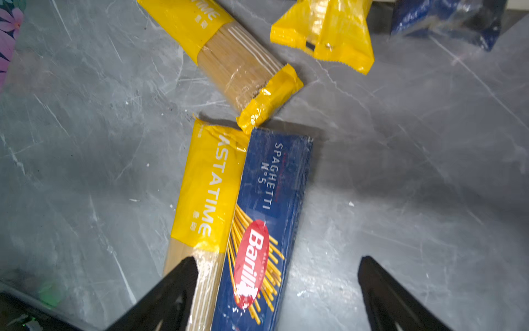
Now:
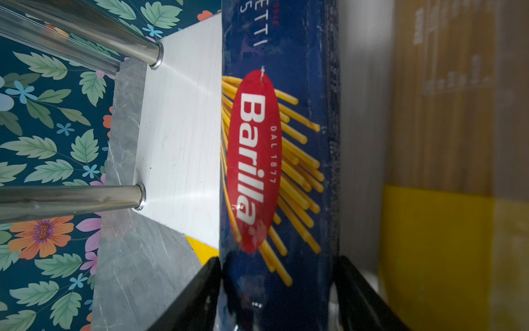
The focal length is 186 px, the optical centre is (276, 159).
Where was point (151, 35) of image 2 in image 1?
out of view
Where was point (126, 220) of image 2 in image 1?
[60, 39]
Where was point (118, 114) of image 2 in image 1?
out of view
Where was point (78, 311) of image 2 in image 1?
out of view
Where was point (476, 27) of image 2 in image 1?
out of view
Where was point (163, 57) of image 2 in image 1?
out of view
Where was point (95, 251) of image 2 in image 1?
out of view
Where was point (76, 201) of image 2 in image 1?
out of view
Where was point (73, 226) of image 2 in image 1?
out of view
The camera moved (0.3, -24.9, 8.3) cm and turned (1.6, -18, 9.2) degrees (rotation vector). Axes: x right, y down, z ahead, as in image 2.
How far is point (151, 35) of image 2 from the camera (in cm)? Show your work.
Match in image 1: out of view, so can't triangulate
Depth by eye ~ 36.9 cm
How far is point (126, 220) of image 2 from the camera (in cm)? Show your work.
Match in image 1: (60, 39)
Lens distortion: small, but non-square pixels can throw off triangulation
Depth by eye ~ 36.8 cm
